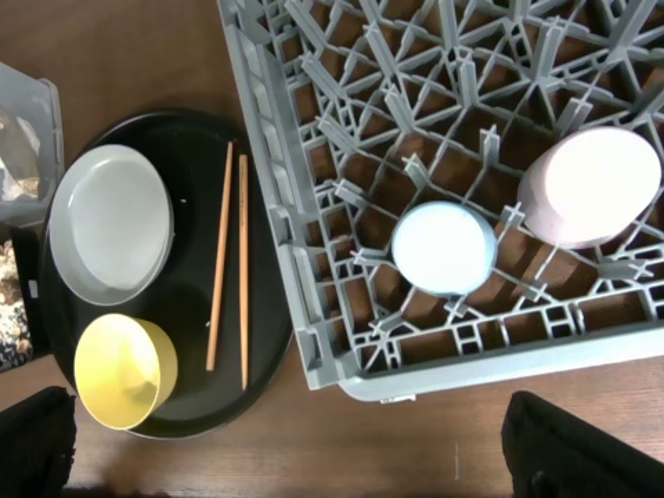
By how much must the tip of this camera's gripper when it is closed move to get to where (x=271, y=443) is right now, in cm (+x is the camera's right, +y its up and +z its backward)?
(-5.1, -16.0, -35.1)

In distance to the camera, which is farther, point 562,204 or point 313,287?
point 313,287

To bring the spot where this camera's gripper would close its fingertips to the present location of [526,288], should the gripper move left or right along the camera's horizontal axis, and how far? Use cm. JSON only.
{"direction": "right", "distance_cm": 15.6}

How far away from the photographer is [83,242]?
529 mm

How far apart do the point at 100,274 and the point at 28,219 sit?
0.140 m

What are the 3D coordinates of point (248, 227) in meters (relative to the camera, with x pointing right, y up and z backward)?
(-0.087, 0.022, -0.458)

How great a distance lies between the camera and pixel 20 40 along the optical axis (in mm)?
593

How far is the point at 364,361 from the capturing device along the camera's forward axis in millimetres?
407

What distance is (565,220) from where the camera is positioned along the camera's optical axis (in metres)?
0.282

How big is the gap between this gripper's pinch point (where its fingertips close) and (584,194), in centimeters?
24.6

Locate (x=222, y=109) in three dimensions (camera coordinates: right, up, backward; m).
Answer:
(-0.121, 0.152, -0.480)

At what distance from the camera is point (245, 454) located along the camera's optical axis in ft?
1.487

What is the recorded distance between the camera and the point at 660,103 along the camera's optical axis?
0.319 meters

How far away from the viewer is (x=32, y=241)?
552 mm

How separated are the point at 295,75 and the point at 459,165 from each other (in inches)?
7.09

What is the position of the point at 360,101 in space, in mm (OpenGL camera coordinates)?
(25, 133, -410)

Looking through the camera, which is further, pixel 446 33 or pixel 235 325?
pixel 235 325

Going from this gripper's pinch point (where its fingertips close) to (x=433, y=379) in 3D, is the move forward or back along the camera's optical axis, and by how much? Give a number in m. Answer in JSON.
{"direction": "forward", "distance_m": 0.274}

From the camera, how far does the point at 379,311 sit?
0.401 meters

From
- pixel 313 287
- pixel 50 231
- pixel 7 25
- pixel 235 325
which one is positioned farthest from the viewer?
pixel 7 25

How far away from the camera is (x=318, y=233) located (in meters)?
0.423

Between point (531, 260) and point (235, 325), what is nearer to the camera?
point (531, 260)

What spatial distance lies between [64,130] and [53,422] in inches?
23.37

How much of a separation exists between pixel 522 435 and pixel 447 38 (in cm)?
35.0

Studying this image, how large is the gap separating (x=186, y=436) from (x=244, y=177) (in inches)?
10.94

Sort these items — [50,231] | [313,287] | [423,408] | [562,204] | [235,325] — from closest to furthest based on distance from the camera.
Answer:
[562,204] < [313,287] < [423,408] < [235,325] < [50,231]

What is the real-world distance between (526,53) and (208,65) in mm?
318
